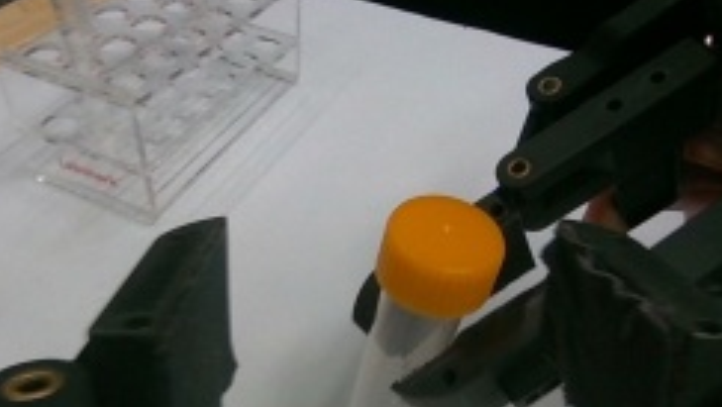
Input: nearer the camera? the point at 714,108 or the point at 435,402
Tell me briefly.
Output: Going with the point at 435,402.
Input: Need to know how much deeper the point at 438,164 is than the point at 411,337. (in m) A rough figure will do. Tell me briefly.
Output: 0.25 m, approximately.
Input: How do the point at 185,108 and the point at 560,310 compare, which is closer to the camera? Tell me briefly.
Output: The point at 560,310 sits closer.
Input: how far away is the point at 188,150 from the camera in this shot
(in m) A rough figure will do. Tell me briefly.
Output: Estimated at 0.36 m.
